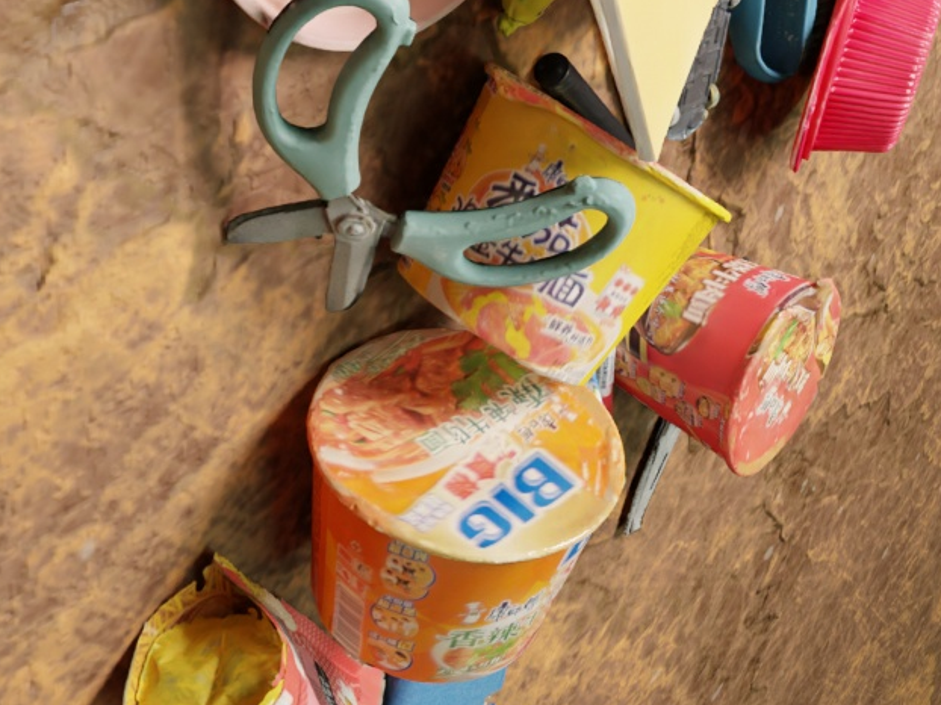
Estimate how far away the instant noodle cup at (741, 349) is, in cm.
91.4
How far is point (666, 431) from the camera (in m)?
1.033
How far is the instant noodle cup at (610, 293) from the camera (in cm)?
66.4
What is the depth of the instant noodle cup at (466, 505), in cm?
67.5
